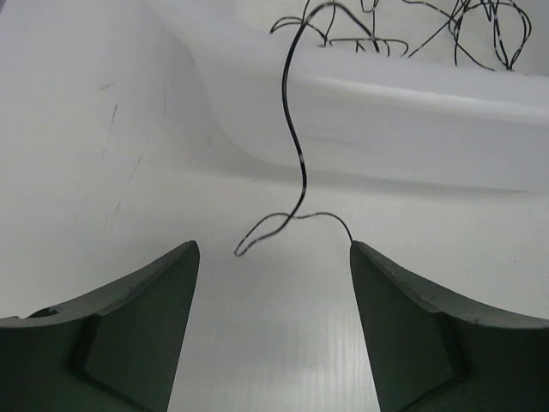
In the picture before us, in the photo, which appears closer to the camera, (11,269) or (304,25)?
(11,269)

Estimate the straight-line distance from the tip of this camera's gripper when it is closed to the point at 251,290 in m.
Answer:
0.093

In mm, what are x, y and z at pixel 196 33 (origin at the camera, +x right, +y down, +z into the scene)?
(-27, -61, 114)

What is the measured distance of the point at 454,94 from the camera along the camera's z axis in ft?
0.365

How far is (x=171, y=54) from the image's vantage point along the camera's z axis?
0.284 meters

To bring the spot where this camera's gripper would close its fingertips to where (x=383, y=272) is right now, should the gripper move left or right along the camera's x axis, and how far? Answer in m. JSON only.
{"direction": "right", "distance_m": 0.036}

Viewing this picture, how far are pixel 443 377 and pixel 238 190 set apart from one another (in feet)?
0.662

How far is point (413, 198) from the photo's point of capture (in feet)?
0.851

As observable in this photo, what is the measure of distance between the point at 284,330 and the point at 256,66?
0.562ft

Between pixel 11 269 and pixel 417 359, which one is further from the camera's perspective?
pixel 11 269

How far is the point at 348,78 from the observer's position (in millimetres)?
112

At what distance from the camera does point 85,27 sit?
28.8cm

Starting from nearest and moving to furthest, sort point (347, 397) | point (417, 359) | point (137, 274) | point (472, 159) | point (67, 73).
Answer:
point (417, 359), point (137, 274), point (472, 159), point (347, 397), point (67, 73)

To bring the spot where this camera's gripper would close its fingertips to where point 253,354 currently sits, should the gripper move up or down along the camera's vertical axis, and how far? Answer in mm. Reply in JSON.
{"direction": "down", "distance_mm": 77}

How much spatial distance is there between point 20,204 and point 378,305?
258mm

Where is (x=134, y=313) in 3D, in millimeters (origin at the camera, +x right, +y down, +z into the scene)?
(-36, 26, 86)

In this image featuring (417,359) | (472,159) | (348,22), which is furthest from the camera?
(348,22)

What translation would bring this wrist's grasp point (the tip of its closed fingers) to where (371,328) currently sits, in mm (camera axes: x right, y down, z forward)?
(36, 25, -29)

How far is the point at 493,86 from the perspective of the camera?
0.366 feet

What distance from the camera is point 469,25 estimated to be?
0.302m

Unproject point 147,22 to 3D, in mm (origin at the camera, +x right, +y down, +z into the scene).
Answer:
(-114, -165, 292)

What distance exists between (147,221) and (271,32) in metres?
0.190

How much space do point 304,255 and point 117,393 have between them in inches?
6.86

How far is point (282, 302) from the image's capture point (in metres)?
0.232

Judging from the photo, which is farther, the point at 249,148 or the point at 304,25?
the point at 304,25

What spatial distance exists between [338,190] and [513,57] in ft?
0.670

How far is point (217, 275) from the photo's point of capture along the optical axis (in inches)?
9.24
